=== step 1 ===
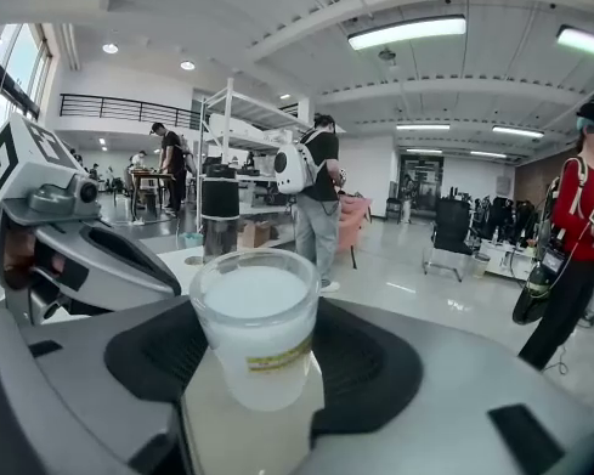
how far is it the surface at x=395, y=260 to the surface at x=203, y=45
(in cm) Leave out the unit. 409
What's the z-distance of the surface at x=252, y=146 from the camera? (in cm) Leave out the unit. 210
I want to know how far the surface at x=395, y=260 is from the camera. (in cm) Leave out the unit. 276
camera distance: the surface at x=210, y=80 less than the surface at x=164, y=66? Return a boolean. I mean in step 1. false
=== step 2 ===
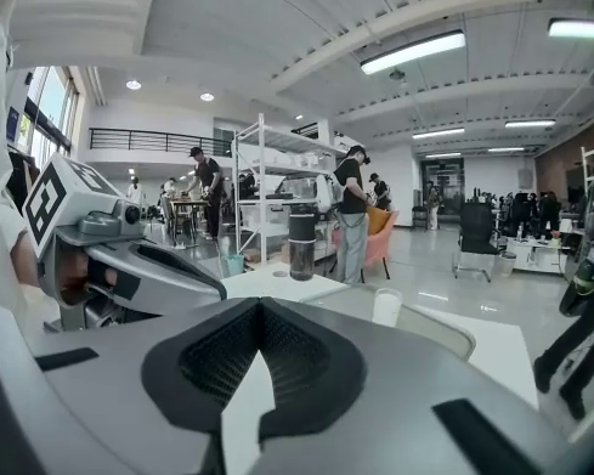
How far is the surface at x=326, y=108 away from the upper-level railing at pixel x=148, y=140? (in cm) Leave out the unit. 682
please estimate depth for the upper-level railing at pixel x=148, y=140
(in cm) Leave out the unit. 510
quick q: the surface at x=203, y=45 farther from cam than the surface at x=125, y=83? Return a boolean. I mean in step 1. false
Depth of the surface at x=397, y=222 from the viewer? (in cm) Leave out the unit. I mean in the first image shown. 568
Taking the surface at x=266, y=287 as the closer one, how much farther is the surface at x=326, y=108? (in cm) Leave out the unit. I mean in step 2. 277
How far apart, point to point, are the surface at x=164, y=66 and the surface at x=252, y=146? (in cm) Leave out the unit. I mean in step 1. 671
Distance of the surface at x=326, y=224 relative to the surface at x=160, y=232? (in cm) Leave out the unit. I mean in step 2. 373
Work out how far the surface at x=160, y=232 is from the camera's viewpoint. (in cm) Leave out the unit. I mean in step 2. 359
